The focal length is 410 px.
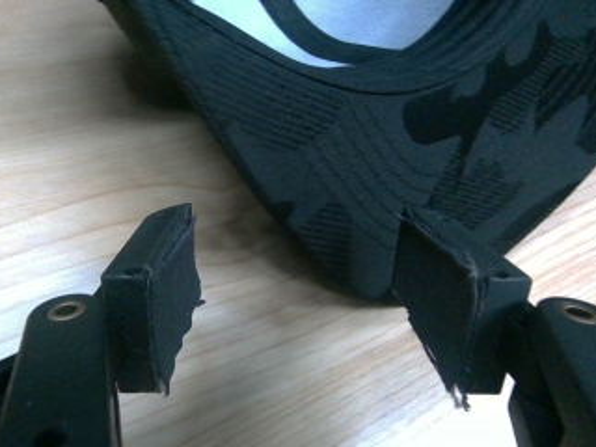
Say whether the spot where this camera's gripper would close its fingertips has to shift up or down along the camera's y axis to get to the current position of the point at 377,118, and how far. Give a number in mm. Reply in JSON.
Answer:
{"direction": "up", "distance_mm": 41}

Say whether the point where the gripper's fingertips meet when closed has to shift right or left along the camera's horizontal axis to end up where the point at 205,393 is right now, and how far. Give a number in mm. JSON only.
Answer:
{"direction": "left", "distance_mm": 25}

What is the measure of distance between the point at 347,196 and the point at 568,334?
7.4 cm

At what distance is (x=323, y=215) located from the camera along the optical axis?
0.127 m

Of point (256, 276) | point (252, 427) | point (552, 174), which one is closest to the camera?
point (252, 427)

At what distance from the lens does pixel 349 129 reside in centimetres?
12.8

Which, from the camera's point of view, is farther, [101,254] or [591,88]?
[591,88]

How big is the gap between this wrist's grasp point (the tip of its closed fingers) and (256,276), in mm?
28

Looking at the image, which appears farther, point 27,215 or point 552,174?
point 552,174

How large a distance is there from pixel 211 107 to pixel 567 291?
5.72 inches

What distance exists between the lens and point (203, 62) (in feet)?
0.351

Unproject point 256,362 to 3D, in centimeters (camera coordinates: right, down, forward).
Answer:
(-1.3, 4.2, 12.3)

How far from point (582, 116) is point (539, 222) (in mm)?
47

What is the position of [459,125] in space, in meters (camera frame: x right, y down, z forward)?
(0.057, -0.035, 0.150)

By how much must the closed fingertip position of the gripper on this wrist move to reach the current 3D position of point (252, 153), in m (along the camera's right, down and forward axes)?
(-0.012, -0.028, 0.002)

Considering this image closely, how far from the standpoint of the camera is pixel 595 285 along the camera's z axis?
16.4cm

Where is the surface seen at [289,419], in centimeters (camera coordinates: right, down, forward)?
(-0.3, 5.7, 11.7)

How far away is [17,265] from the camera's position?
12.1 centimetres

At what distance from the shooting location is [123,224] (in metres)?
0.136

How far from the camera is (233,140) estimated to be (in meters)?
0.113

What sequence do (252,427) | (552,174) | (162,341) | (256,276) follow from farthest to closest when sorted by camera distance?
(552,174), (256,276), (252,427), (162,341)

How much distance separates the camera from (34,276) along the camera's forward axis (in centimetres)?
12.0

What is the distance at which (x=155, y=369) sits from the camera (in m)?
0.071

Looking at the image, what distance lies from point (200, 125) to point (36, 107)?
6.6cm

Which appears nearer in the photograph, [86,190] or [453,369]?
[453,369]

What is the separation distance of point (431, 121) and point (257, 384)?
104 mm

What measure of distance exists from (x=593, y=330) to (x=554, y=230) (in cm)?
12.3
